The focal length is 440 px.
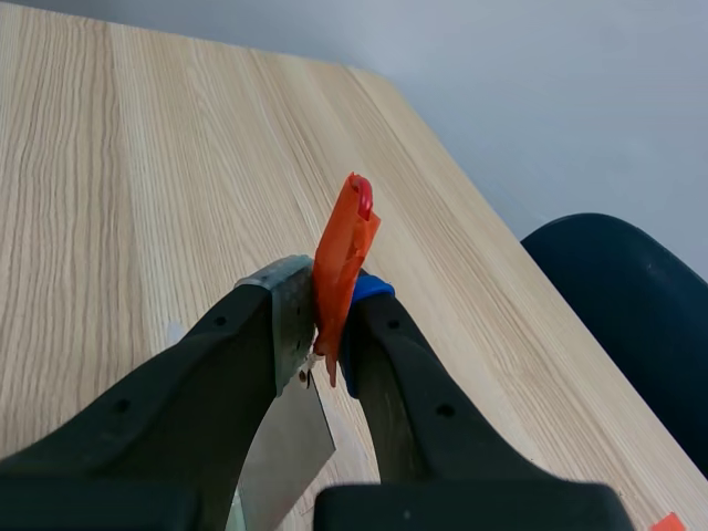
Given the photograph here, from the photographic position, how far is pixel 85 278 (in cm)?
28.0

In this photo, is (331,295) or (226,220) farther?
(226,220)

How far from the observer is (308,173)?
1.456ft

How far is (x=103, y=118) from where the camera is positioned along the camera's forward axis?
1.278ft

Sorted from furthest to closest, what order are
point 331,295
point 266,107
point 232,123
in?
1. point 266,107
2. point 232,123
3. point 331,295

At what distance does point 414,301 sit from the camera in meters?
0.375

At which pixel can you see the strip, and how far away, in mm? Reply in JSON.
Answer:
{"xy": [343, 254], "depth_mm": 100}

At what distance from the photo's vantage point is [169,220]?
0.338m

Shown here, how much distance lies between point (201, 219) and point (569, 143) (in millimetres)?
604

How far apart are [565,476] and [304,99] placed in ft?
1.586

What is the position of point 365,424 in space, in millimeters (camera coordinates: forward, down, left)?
(283, 106, -3)

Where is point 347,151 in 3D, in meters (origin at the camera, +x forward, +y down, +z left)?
(0.500, -0.129, 0.015)

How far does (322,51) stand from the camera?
663 millimetres

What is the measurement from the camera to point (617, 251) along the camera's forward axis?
460mm

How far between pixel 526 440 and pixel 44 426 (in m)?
0.305

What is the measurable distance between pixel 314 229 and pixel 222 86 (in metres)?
0.234

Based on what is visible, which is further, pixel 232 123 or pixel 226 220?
pixel 232 123

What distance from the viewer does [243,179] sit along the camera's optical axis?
0.402 meters
